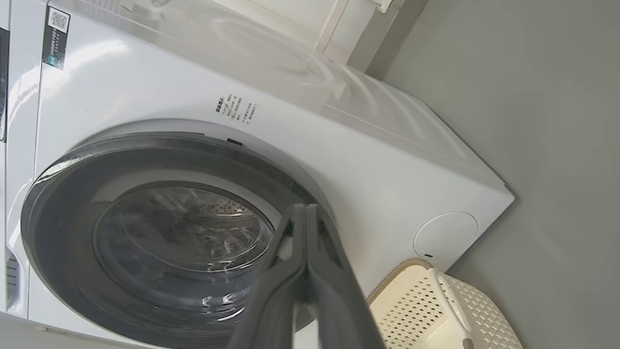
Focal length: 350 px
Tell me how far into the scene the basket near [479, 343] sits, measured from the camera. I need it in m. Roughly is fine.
0.42 meters
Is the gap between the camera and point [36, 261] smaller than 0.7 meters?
yes
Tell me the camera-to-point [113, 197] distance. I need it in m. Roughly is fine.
0.45 meters
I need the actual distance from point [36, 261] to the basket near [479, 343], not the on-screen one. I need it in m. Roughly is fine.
0.59 meters
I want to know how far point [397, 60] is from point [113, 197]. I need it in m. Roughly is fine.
0.94 meters
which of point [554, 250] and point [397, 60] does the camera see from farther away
point [397, 60]
